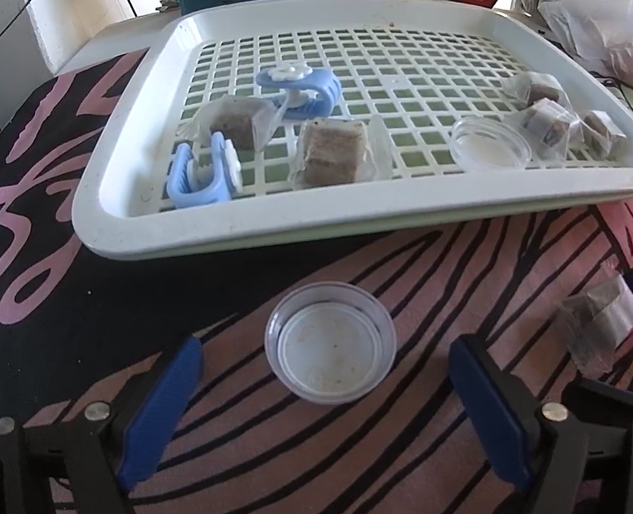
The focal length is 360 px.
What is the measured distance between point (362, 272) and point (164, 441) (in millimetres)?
92

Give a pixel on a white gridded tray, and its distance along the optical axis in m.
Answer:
(390,219), 0.109 m

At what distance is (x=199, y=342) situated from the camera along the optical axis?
11.9 cm

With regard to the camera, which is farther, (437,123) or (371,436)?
(437,123)

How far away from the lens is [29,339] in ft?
0.388

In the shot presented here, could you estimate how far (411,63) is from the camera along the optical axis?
0.224m

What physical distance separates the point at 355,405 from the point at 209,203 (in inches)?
3.35

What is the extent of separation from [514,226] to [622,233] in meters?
0.076

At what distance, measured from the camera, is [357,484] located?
9.4cm

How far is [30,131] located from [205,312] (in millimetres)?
241

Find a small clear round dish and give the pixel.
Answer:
(330, 352)

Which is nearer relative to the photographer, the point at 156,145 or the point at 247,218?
the point at 247,218

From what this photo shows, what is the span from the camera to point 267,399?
112 mm

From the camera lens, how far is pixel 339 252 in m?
0.144

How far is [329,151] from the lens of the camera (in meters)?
0.136

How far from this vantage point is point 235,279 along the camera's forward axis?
13.8 cm

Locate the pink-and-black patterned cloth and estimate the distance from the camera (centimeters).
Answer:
(271, 490), 9.4 centimeters

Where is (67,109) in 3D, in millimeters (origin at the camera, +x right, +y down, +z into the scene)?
(-204, -117, 226)

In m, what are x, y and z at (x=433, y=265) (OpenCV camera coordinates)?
(0.047, 0.004, 0.139)

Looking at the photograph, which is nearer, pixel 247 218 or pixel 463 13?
pixel 247 218

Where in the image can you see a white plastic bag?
[626,12]
